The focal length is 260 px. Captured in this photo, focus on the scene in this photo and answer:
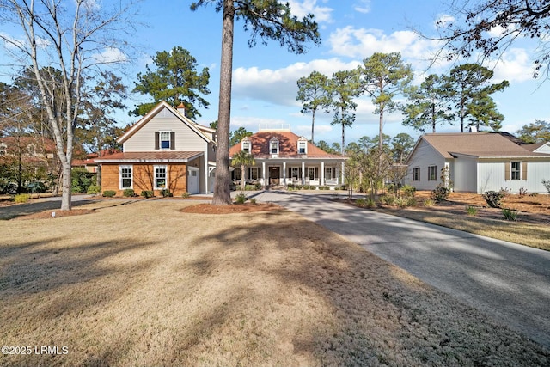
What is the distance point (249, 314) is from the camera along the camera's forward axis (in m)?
2.58

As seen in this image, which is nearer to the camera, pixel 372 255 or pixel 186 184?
pixel 372 255

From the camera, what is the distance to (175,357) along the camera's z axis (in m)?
1.99

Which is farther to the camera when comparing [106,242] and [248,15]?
[248,15]

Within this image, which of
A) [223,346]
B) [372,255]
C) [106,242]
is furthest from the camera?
[106,242]

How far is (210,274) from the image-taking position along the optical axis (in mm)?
3666

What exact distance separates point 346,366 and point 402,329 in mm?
778

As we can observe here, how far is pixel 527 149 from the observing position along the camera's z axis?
21.2 metres

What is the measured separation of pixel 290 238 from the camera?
5.84 m

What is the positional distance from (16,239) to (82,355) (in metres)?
5.87

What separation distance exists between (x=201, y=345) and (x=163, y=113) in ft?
70.6

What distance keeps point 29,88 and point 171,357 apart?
3047cm

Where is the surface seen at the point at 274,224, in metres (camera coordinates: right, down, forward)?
(-0.01, 1.21, 7.57)

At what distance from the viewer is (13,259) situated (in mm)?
4438

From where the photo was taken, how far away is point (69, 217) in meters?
9.42

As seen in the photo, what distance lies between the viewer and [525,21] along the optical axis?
4559mm

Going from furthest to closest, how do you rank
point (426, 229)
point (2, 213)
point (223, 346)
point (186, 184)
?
1. point (186, 184)
2. point (2, 213)
3. point (426, 229)
4. point (223, 346)

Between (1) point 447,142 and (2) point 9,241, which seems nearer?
(2) point 9,241

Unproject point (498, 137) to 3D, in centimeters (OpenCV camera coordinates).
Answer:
(2026, -412, 2328)

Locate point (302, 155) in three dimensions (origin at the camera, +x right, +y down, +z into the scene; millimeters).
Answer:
(3077, -3224, 29234)

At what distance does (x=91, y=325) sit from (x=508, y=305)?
4255 millimetres

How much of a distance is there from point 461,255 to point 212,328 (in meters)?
4.52

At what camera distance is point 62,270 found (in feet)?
12.6
